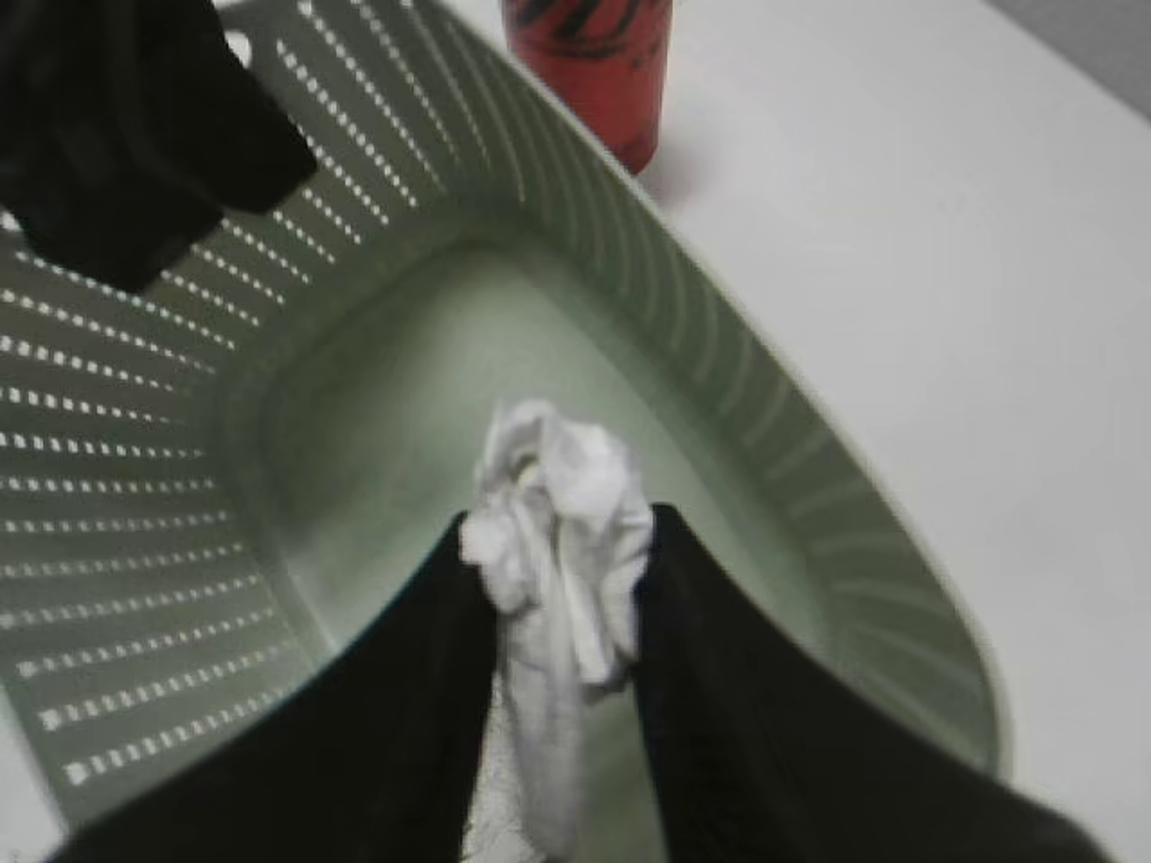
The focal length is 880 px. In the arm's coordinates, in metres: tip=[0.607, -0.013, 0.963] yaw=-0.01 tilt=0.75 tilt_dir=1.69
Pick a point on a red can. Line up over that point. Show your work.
Red can: pixel (588, 65)
Where the gripper would land: (571, 583)
Gap right in the image ~ -0.005 m
Gap up in the image ~ 0.179 m
Image right, in the arm's axes = (cos(yaw), sin(yaw)) = (cos(-0.01), sin(-0.01)) = (1.000, -0.010)
Image up, in the arm's axes = (-sin(yaw), cos(yaw)) = (0.010, 1.000)
Move = gap right * image right + gap up * image up = -0.005 * (1.000, -0.010) + 0.179 * (0.010, 1.000) = (-0.003, 0.179) m
Target = tip + move = (0.607, -0.013) + (-0.003, 0.179) = (0.604, 0.166) m
Distance to move = sqrt((-0.003)**2 + 0.179**2) = 0.179 m
Already lined up (within 0.02 m)? 0.179 >= 0.02, so no
